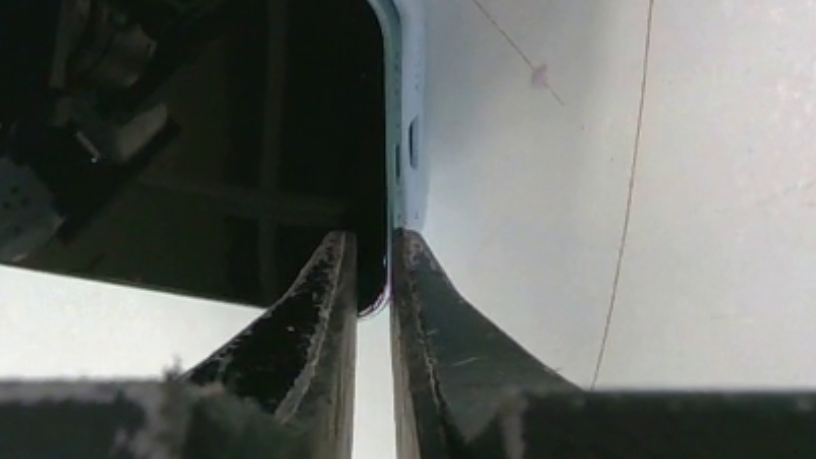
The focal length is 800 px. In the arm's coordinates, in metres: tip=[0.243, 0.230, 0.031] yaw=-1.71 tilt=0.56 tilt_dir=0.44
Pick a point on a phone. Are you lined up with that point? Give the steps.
Phone: at (151, 108)
Spot straight below the gripper: (377, 218)
Gap right in the image ≈ -0.048 m
Gap up in the image ≈ 0.018 m
Image right, in the arm's axes = (cos(yaw), sin(yaw)) = (cos(-1.71), sin(-1.71)) = (-0.139, -0.990)
Image up, in the arm's axes = (-sin(yaw), cos(yaw)) = (0.990, -0.139)
Move = gap right × image right + gap up × image up = -0.048 × (-0.139, -0.990) + 0.018 × (0.990, -0.139) = (0.024, 0.045) m
Target = tip + move = (0.243, 0.230) + (0.024, 0.045) = (0.267, 0.275) m
Distance to move = √(0.024² + 0.045²) = 0.051 m
Lined up (within 0.02 m)? 0.051 ≥ 0.02, so no
